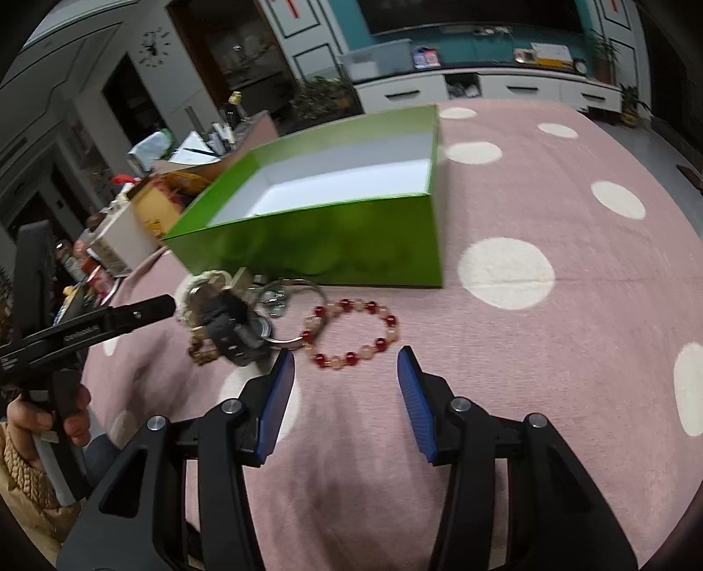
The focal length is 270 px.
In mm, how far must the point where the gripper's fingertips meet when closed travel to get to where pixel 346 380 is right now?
35

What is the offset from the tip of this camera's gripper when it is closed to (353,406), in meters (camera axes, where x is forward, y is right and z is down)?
(0.016, 0.002, 0.033)

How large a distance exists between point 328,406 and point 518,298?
13.7cm

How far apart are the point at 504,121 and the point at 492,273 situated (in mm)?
349

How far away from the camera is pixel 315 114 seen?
1.737 metres

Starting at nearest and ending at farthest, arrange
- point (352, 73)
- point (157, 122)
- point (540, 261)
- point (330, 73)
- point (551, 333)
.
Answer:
point (551, 333), point (540, 261), point (352, 73), point (330, 73), point (157, 122)

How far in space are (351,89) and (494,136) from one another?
70.39 inches

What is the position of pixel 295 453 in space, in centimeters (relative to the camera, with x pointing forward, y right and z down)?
(13.4, -3.0, 9.8)

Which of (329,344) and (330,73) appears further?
(330,73)

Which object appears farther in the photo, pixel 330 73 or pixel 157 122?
pixel 157 122

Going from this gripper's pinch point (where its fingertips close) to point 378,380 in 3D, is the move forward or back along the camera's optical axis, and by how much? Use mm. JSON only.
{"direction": "forward", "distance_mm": 22}

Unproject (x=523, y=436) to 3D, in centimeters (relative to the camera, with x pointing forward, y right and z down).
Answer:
(6.0, 5.4, 4.6)

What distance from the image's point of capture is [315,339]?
0.608 ft

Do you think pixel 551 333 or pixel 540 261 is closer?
pixel 551 333

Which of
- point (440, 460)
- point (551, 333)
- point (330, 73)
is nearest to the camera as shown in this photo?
point (440, 460)

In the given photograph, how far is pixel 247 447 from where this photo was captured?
0.061 m

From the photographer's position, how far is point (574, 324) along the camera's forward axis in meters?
0.123

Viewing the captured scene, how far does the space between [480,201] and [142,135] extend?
4.288 metres

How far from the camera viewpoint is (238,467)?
5.4 centimetres

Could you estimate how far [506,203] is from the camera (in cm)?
21.0

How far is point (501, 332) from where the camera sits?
14.1 centimetres

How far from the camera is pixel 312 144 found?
0.325 m

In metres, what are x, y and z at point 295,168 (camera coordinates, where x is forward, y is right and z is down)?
(0.363, -0.076, -0.170)

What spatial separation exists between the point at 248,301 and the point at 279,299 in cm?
3.7

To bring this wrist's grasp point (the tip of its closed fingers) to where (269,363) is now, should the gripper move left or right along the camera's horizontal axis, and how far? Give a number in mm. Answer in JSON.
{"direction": "left", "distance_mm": 58}

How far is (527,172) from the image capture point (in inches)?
9.02

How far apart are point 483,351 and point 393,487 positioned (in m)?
0.090
